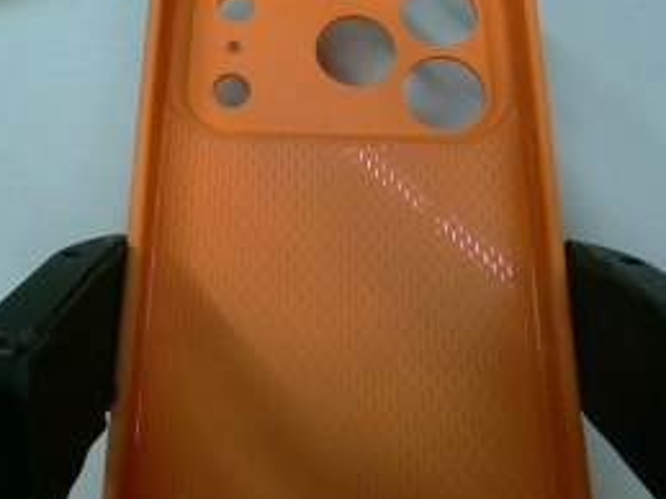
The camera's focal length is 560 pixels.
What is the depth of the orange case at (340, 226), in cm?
8.5
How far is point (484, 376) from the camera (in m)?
0.083
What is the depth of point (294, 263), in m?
0.088
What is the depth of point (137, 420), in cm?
8.1
